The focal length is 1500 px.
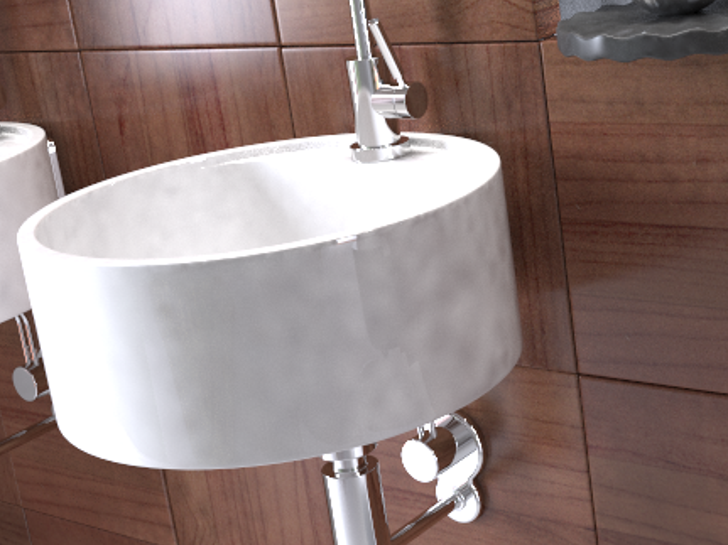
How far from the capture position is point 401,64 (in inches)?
56.1

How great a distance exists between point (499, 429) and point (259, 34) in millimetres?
469

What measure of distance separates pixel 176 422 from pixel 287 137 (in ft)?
1.57

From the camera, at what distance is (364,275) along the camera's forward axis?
1.12 meters

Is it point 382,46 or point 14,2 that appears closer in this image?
point 382,46

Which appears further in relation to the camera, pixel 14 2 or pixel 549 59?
pixel 14 2

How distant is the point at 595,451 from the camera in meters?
1.42

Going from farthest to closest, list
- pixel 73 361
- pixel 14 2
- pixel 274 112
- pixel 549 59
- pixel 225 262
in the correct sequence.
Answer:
pixel 14 2, pixel 274 112, pixel 549 59, pixel 73 361, pixel 225 262

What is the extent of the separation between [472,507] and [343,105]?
0.43 meters

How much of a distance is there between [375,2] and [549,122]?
0.22 m

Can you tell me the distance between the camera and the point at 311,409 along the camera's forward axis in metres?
1.14

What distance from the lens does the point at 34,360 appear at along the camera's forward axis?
1.90m

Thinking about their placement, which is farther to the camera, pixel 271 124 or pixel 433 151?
pixel 271 124

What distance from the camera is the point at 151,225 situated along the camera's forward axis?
4.78 feet

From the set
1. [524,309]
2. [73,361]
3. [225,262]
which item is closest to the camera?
[225,262]

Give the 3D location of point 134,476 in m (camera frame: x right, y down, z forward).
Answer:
(-0.29, 0.26, 1.91)

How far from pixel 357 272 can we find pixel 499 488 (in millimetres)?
475

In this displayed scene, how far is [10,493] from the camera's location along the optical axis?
212 cm

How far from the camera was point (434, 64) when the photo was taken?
4.59 ft

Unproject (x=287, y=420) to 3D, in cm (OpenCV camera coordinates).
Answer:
(-6, 11, 114)

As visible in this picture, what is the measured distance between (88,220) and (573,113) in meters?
0.45

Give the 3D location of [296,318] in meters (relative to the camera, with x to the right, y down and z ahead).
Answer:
(-0.05, 0.03, 1.12)

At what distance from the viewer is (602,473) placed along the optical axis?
1.42m
